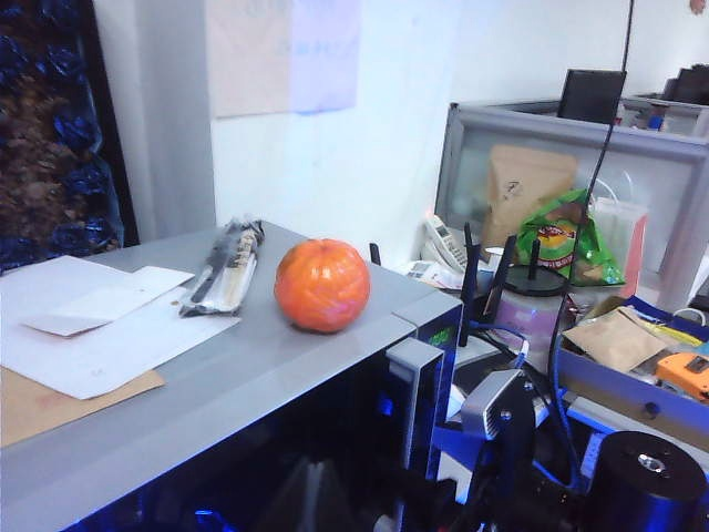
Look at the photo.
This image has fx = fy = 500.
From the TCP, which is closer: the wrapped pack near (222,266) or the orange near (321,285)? The orange.
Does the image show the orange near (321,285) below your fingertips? No.
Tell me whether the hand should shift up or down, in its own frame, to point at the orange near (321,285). Down.
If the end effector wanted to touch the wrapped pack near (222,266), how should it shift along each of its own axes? Left 13.3 cm, then down 15.8 cm, then forward 36.4 cm.
